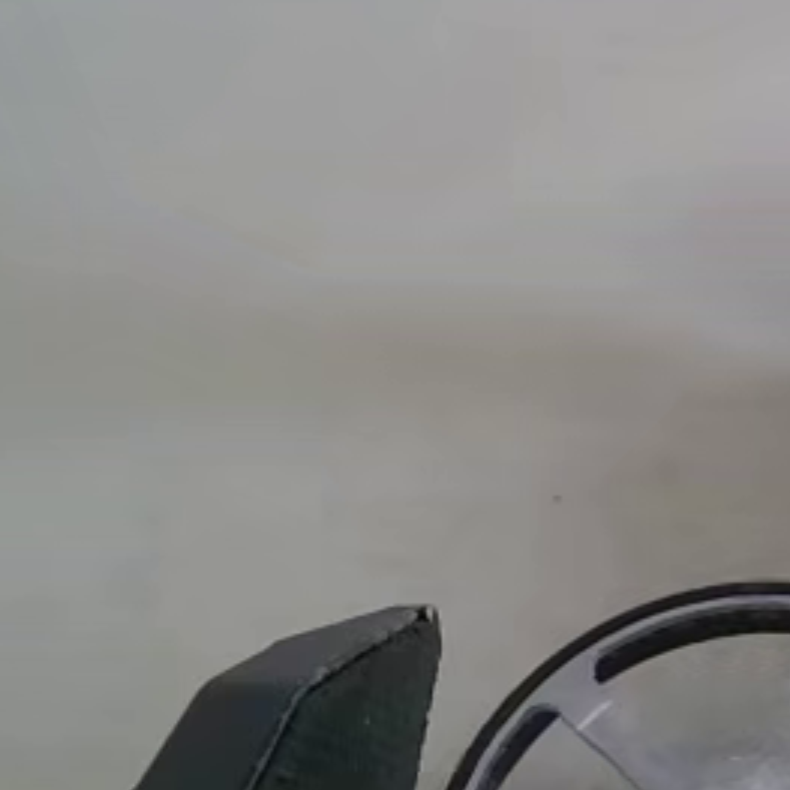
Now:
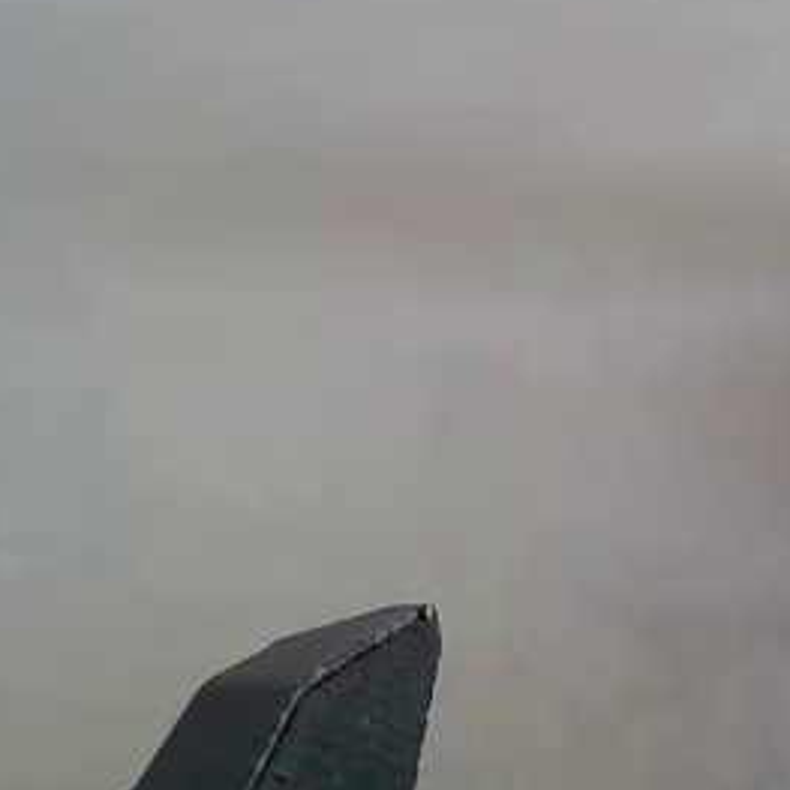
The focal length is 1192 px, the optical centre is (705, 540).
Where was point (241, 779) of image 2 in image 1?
on the gripper
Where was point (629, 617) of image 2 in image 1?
hidden
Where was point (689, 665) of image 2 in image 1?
out of view
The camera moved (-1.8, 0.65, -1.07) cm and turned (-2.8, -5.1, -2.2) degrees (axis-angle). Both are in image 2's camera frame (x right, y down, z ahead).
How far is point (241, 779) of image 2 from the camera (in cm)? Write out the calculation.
Same point in image 1: it moves with the camera, so can't triangulate
Depth ≈ 6.8 cm
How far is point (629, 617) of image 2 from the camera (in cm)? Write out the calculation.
Same point in image 1: hidden, so can't triangulate
Depth ≈ 18.8 cm
